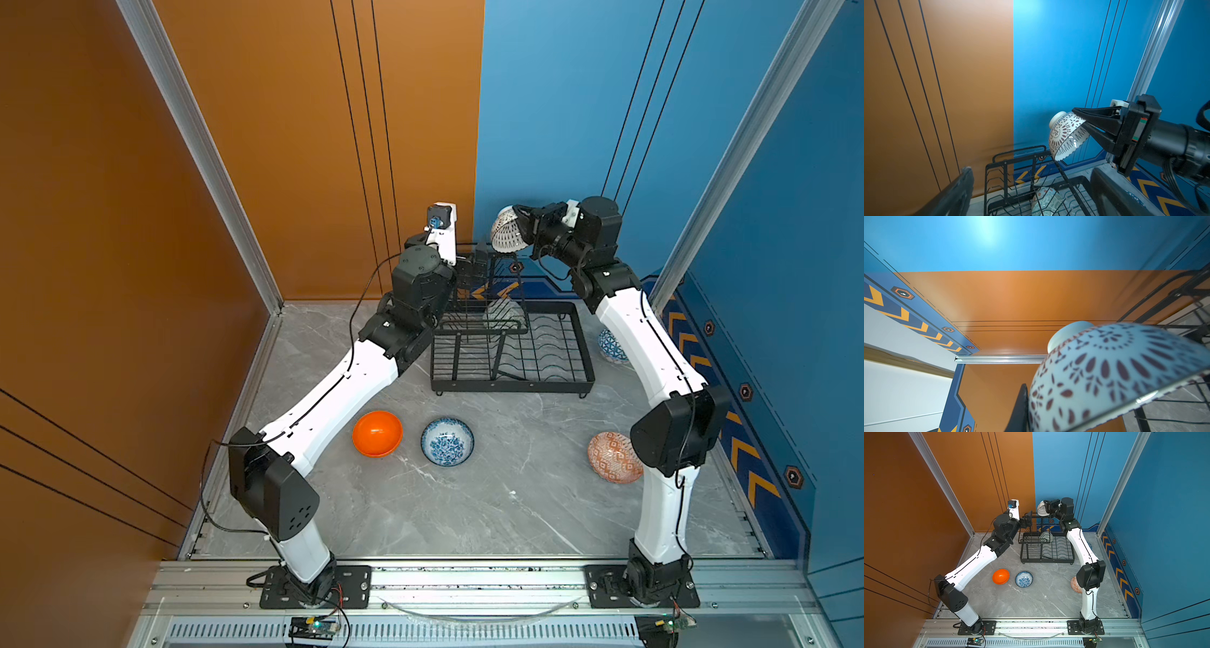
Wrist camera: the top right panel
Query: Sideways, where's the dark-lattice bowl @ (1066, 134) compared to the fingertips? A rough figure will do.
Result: 2 in right
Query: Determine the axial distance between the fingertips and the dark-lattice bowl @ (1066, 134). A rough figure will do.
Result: 4 in
